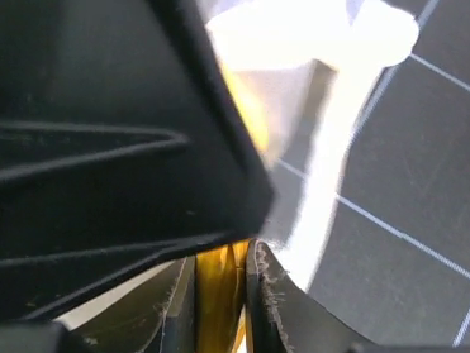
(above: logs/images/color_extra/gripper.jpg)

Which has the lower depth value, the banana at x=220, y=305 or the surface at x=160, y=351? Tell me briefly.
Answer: The surface at x=160, y=351, it seems.
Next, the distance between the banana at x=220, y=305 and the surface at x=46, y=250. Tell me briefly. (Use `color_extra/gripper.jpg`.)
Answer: Somewhere around 2.3 in.
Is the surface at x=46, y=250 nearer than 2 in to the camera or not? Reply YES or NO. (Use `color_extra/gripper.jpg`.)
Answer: NO
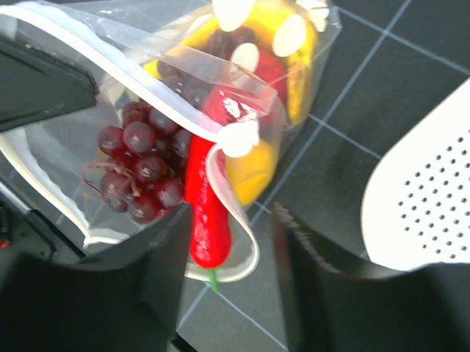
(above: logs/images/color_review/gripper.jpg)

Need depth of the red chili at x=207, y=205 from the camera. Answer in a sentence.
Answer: The camera is 7.3 in from the red chili at x=207, y=205.
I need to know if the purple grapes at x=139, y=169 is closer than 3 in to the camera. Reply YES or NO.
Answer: NO
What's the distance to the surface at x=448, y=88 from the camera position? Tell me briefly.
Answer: 10.5 in from the camera.
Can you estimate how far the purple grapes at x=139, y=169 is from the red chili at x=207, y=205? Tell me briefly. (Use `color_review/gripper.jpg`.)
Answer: Around 2.0 in, point to point.
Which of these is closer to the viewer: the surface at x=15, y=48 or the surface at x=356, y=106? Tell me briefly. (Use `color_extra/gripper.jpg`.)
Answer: Looks like the surface at x=15, y=48.
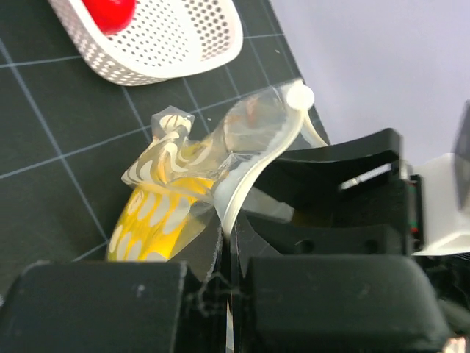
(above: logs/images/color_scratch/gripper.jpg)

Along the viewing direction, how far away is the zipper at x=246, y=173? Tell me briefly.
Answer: Depth: 5.0 in.
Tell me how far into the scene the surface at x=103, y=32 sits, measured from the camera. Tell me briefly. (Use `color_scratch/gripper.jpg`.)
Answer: 13.7 in.
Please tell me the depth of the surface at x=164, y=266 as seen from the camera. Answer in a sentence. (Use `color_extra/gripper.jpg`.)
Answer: It's roughly 4.5 in from the lens.
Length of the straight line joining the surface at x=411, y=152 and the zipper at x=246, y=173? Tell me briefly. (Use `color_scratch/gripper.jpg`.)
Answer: Estimated: 26.8 in.
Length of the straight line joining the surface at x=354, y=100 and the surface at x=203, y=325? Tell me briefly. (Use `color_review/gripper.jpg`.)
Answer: Looks like 11.5 in.
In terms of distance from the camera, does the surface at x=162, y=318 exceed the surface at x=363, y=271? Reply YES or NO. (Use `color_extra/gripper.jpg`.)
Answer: NO
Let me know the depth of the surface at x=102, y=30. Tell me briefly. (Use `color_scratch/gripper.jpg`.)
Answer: Estimated at 13.4 in.
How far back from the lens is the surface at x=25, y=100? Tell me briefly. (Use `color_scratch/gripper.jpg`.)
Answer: Maybe 12.0 in.
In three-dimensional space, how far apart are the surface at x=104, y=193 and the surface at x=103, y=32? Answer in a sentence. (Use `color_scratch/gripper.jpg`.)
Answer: It's about 7.7 in.
